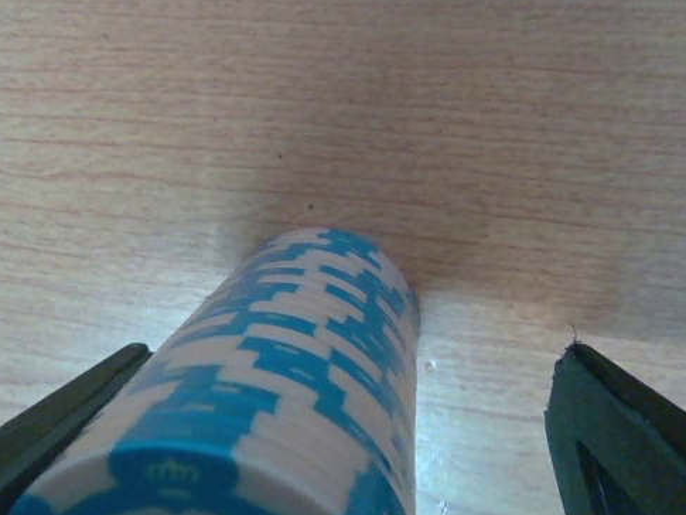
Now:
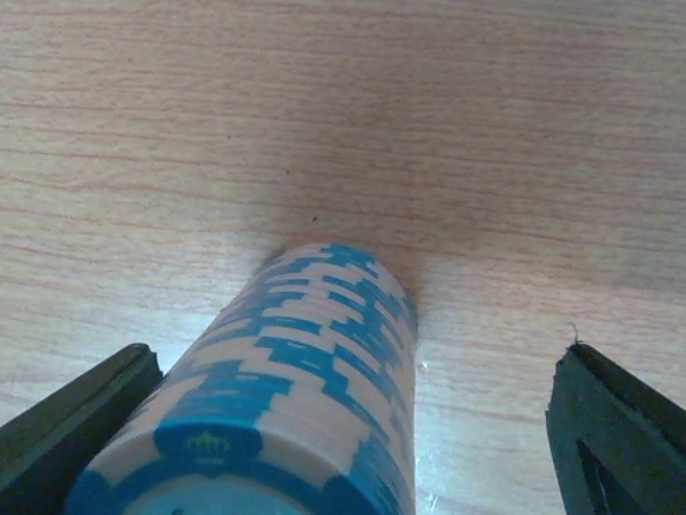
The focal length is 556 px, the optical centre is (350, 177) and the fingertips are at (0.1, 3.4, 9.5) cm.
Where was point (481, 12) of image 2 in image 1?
out of view
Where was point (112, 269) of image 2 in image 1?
[94, 264]
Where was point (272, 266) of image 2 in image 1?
[263, 251]
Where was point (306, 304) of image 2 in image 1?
[300, 299]
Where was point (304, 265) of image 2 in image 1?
[299, 252]
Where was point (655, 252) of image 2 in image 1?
out of view
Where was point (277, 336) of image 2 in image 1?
[265, 336]
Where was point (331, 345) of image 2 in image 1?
[327, 349]
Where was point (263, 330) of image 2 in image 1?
[249, 328]
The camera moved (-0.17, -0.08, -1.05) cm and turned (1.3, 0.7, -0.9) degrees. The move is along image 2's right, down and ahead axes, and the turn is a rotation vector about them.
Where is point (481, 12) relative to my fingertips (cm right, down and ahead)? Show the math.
Same point in image 1: out of view, so can't triangulate
Estimated depth ≈ 11.0 cm
Right of the camera = (x − centre x) × depth / focal length = (481 − 350) × 11.0 / 556 = 2.6 cm
Down from the camera = (y − centre y) × depth / focal length = (12 − 177) × 11.0 / 556 = -3.3 cm
Offset = (right, down, depth) − fingertips = (2.6, -3.3, 11.0) − (0.1, 3.4, 9.5) = (2.5, -6.7, 1.5) cm
Between the fingers? no
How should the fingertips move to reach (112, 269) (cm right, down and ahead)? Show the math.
Same point in image 1: (94, 264)
Lens distortion: small
Without the rotation = (94, 264) rotated by (-1.3, -0.7, 0.9) degrees = (83, 273)
Parallax in x = 83 − 112 = -29 px
Pixels from centre = 83 − 350 = -267 px
Depth = (focal length × move right − pixels from centre × move ahead) / parallax = (556 × (-0.17) − (-267) × (-1.05)) / (-29) = (-94.52 − 280.35) / (-29) = -374.87 / (-29) = 12.9 cm
Right of the camera = (x − centre x) × depth / focal length = (112 − 350) × 12.9 / 556 = -5.5 cm
Down from the camera = (y − centre y) × depth / focal length = (269 − 177) × 12.9 / 556 = 2.1 cm
Offset = (right, down, depth) − fingertips = (-5.5, 2.1, 12.9) − (0.1, 3.4, 9.5) = (-5.6, -1.3, 3.4) cm
Between the fingers? no
